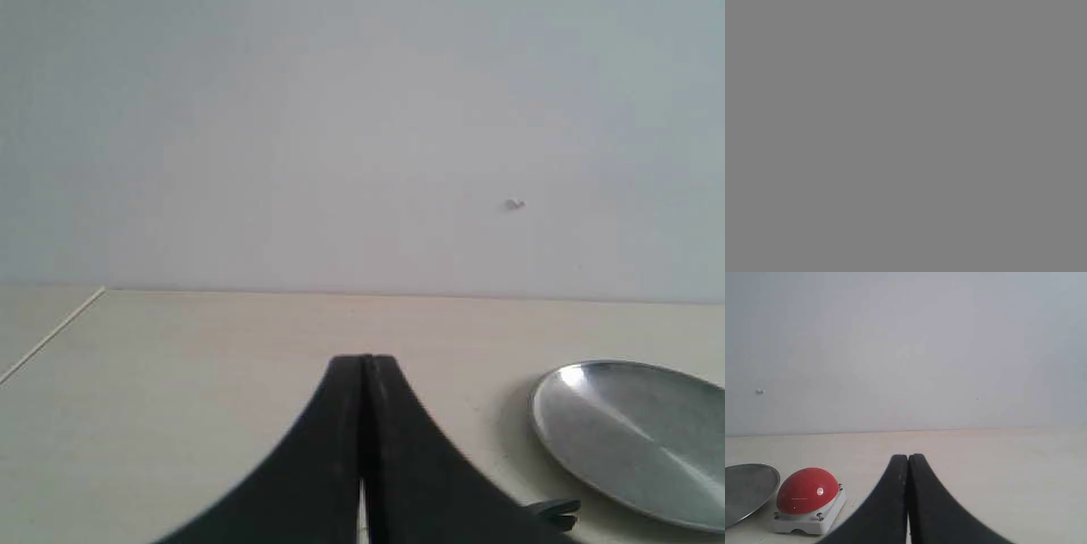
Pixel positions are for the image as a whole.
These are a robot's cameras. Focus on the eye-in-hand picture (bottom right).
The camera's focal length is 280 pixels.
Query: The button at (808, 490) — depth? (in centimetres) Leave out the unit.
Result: 40.2
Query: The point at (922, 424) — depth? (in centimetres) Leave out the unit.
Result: 70.8
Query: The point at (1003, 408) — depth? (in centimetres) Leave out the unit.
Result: 68.0
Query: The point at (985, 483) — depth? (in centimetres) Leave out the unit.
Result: 48.4
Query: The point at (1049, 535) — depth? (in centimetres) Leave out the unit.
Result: 37.0
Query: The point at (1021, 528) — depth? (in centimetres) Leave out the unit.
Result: 38.7
